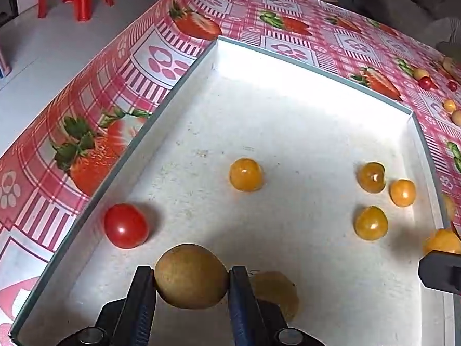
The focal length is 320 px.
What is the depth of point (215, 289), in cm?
11.2
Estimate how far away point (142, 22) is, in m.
0.257
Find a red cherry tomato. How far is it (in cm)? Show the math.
Location: (126, 226)
Edge pixels: (115, 205), (135, 246)
Size in pixels = √((135 − 115)² + (246 − 205)²) = 46 px
Physical size ≈ 2.3 cm
Depth = focal length × physical size / size in pixels = 320 × 2.3 / 46 = 16.0 cm
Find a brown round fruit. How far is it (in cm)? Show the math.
Location: (189, 275)
Edge pixels: (154, 276), (227, 276)
Size in pixels = 227 − 154 = 73 px
Physical size ≈ 2.7 cm
Depth = focal length × physical size / size in pixels = 320 × 2.7 / 73 = 11.8 cm
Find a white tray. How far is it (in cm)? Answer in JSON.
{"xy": [308, 125], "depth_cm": 26.0}
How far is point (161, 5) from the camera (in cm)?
29.5
